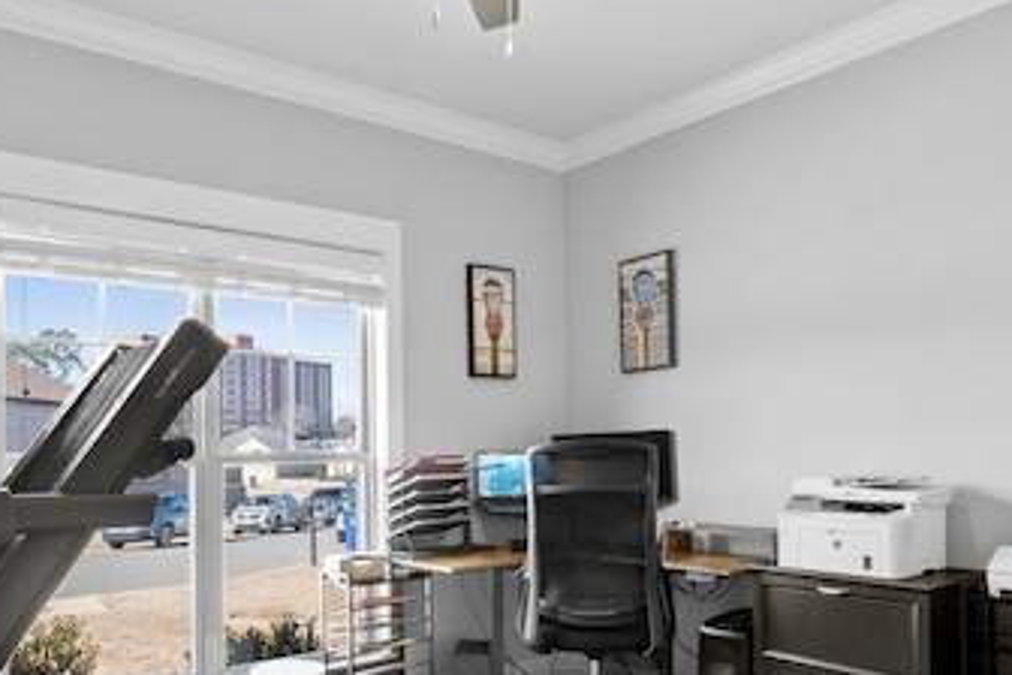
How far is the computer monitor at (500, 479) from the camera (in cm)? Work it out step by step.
Edge pixels: (501, 450), (501, 515)
Real span ≈ 30.1 cm
Span in the image = 515 - 450 = 65 px
Focal length ≈ 910 px
Distance from the camera = focal length * real span / span in the image = 910 * 30.1 / 65 = 421.4 cm
